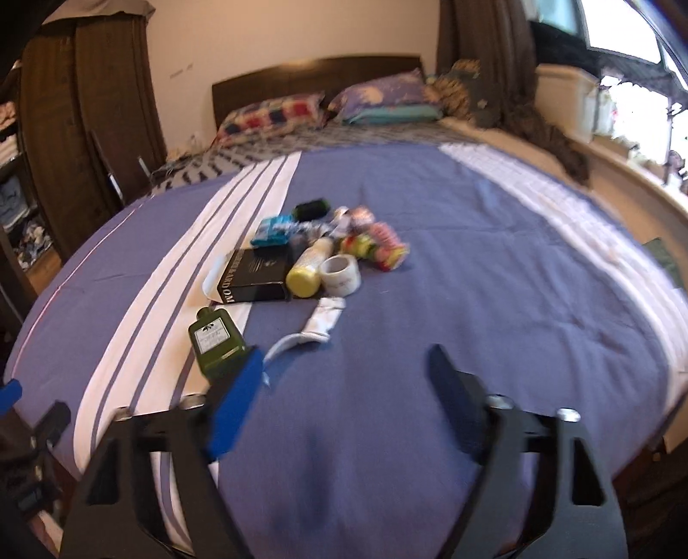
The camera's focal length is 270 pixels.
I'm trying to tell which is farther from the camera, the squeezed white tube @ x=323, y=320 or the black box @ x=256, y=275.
the black box
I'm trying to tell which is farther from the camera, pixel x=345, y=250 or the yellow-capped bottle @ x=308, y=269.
pixel x=345, y=250
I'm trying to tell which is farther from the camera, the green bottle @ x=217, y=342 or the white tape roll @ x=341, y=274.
the white tape roll
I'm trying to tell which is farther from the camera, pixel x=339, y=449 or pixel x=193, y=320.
pixel x=193, y=320
